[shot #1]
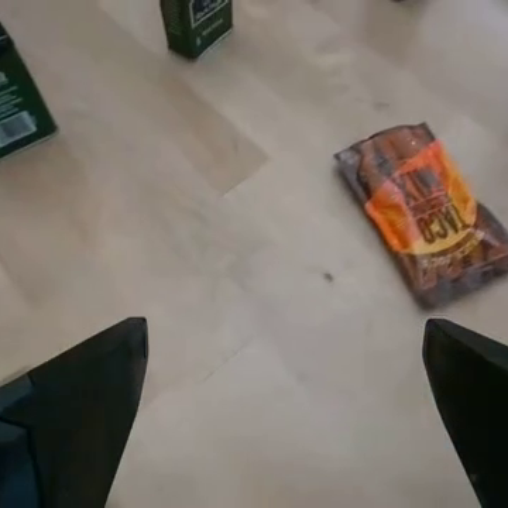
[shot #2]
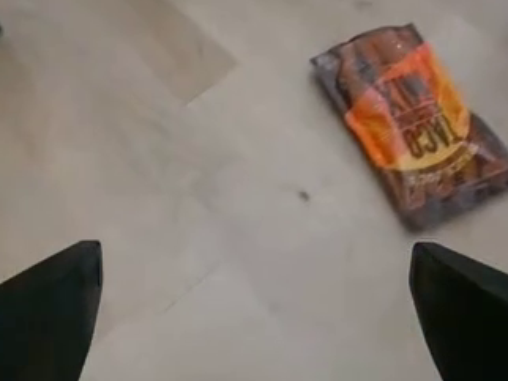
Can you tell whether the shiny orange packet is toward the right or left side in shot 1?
Right.
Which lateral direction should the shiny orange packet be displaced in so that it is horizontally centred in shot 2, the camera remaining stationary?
Left.
